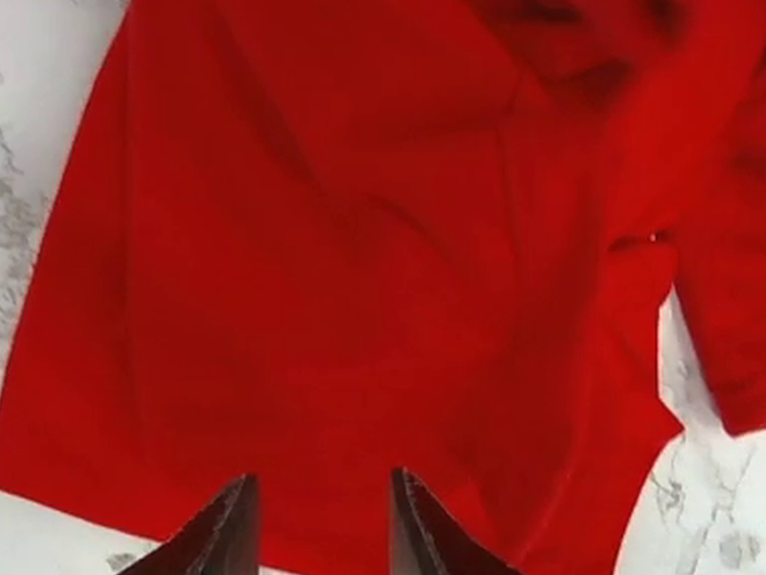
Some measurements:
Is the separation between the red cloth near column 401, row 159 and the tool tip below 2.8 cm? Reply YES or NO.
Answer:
NO
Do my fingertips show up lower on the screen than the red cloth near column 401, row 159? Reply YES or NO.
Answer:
YES
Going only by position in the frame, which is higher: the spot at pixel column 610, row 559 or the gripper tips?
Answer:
the gripper tips
